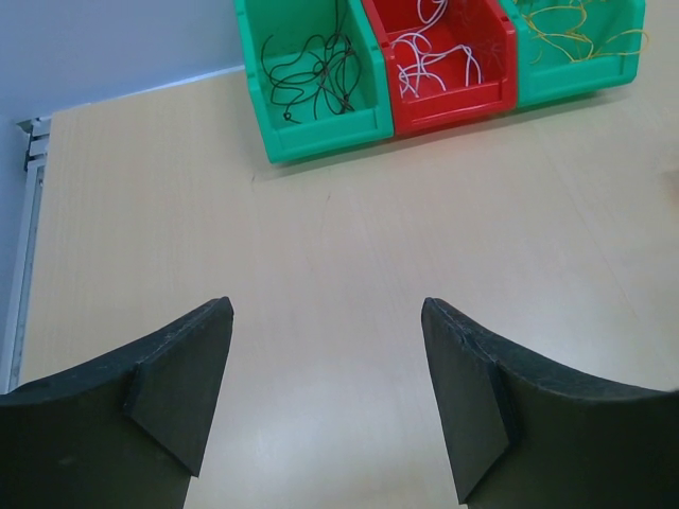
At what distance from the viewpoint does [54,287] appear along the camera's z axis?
14.82 inches

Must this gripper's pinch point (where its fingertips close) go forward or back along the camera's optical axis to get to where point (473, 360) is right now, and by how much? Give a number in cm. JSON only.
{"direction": "back", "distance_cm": 5.5}

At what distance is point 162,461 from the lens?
9.5 centimetres

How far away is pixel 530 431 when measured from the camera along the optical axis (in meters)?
0.067

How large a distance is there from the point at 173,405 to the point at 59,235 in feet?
1.265

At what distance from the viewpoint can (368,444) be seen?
0.303 m

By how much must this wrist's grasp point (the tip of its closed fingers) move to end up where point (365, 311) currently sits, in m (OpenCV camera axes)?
(0.025, 0.026, 0.196)

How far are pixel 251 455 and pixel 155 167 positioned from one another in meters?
0.299

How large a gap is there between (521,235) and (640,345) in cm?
12.3

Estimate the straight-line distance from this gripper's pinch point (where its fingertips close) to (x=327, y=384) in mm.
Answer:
192

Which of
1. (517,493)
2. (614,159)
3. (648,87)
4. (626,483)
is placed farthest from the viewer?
(648,87)

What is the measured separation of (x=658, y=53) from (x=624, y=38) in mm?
100

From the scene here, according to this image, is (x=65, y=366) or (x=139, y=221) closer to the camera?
(x=65, y=366)

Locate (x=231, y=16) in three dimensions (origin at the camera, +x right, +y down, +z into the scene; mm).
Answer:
(-117, -258, 435)

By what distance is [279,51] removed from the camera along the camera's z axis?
464 millimetres

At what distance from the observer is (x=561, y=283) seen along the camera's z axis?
0.344 metres

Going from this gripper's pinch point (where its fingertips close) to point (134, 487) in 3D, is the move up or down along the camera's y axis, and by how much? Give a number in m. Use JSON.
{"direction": "down", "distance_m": 0.029}

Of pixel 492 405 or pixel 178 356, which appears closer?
pixel 492 405

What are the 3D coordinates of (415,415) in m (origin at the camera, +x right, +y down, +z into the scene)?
(0.054, 0.116, 0.309)

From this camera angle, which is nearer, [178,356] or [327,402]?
[178,356]

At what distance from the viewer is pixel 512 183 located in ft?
1.274

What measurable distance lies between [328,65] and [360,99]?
0.220 feet

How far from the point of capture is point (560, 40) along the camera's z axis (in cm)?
42.9

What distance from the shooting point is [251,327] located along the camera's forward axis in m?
0.347

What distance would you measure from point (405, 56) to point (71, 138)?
0.381 meters

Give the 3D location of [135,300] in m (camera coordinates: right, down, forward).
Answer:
(-0.183, 0.036, 0.365)

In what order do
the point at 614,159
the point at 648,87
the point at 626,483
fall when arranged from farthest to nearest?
1. the point at 648,87
2. the point at 614,159
3. the point at 626,483
